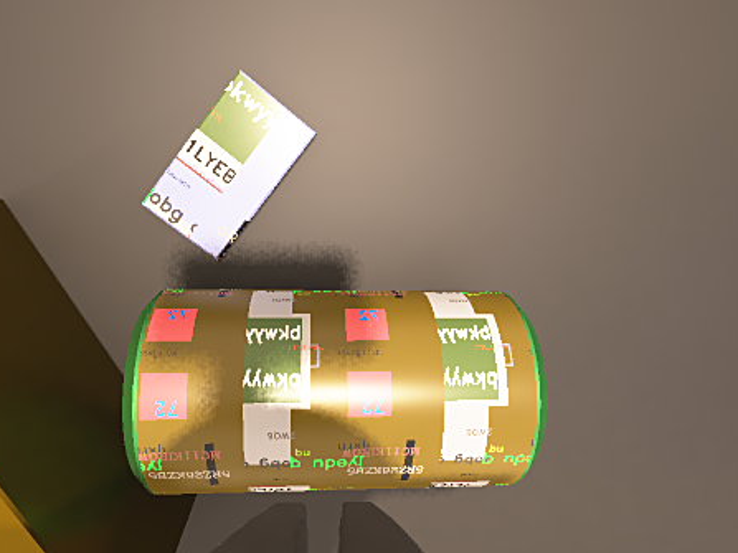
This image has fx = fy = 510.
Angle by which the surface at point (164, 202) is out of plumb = 90°
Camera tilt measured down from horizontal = 79°
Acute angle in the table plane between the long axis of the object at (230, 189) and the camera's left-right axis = 51°
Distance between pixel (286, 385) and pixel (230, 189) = 81 mm
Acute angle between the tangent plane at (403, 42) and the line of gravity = 90°
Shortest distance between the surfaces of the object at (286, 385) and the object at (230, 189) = 15 mm
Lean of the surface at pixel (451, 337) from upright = 43°
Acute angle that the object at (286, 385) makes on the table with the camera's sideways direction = 2°
